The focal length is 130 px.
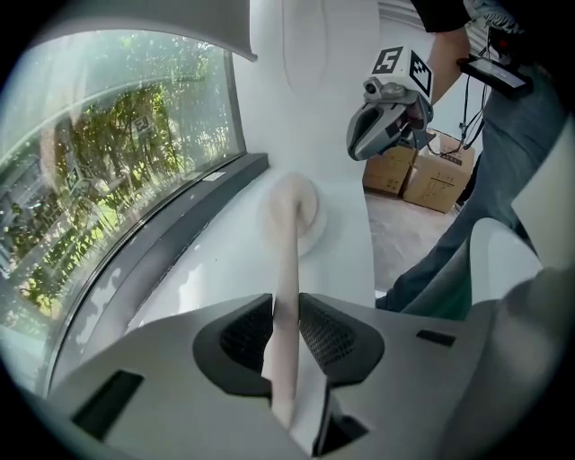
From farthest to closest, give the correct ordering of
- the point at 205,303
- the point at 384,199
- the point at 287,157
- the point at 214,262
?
the point at 384,199
the point at 287,157
the point at 214,262
the point at 205,303

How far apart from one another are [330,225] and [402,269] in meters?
0.77

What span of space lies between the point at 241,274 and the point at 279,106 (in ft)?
1.29

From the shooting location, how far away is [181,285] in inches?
5.88

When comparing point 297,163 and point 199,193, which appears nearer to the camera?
point 199,193

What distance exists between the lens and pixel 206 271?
0.17 metres

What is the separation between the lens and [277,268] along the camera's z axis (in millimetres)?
171

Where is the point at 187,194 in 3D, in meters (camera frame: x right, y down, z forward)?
(-0.194, -0.066, 0.223)

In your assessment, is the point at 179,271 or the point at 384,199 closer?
the point at 179,271

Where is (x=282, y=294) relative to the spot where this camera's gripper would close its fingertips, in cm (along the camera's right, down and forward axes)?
(-1.3, 0.4, 0.3)

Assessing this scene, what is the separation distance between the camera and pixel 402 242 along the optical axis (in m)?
0.77

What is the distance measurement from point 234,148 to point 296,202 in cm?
36.0

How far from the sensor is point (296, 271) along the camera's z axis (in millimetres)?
125

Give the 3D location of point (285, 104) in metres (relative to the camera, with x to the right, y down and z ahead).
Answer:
(-0.007, -0.316, 0.273)

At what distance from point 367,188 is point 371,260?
4.021 feet

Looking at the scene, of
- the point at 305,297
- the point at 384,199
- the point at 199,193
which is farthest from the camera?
the point at 384,199

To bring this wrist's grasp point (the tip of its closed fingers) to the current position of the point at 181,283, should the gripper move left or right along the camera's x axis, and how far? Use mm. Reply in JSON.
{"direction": "left", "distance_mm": 155}

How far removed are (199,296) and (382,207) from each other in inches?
51.49

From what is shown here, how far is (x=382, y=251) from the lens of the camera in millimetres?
732

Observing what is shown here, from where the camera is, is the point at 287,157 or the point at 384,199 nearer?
the point at 287,157

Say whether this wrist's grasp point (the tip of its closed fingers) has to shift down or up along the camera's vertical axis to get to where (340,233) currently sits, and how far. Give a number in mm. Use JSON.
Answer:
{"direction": "up", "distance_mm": 46}

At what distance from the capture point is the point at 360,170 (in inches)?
13.41

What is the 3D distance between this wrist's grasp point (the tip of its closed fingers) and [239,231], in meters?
0.15

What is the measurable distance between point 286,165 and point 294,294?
0.38 meters

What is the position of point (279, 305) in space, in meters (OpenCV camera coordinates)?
(-0.007, 0.067, 0.108)

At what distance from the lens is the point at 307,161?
0.37 metres

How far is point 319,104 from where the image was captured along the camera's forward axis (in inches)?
10.08
